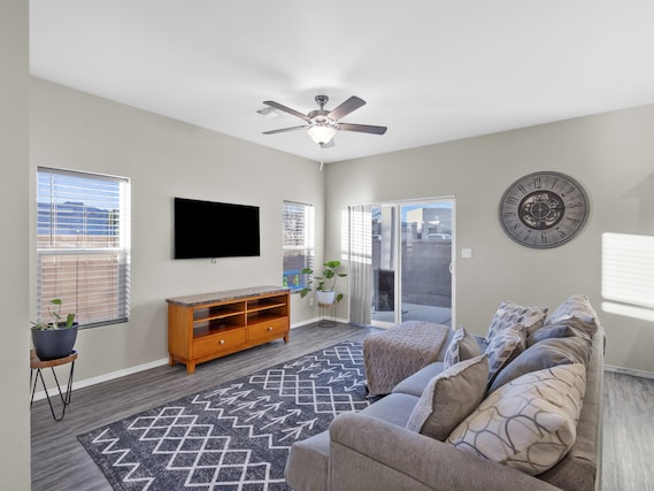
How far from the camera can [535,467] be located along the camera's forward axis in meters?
1.00

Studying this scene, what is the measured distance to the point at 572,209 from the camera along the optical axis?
3917 millimetres

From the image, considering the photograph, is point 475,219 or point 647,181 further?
point 475,219

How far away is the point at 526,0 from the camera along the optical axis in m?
2.04

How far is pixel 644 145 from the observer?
355 cm

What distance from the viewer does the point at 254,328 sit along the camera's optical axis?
14.1 feet

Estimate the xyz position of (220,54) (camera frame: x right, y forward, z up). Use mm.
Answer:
(-799, 2664, 1429)

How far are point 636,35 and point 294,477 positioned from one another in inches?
133

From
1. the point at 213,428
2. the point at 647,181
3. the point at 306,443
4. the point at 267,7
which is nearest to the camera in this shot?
the point at 306,443

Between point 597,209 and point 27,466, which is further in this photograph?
point 597,209

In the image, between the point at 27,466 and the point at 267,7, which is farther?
the point at 267,7

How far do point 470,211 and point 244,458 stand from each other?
386cm

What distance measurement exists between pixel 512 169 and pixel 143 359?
15.6 ft

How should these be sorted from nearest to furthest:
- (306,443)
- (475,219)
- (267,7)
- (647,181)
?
(306,443), (267,7), (647,181), (475,219)

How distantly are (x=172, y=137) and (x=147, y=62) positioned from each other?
1275 mm

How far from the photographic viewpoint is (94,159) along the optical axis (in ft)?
11.2

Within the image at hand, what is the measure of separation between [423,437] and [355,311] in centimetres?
457

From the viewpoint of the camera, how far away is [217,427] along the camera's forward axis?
2572mm

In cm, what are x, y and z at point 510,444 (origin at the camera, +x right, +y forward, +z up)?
(54, 104, -58)

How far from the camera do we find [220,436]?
8.05 feet

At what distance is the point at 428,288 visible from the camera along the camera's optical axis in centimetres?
515

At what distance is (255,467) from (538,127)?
14.6 feet

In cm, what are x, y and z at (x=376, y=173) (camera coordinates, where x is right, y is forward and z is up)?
(78, 556, 114)
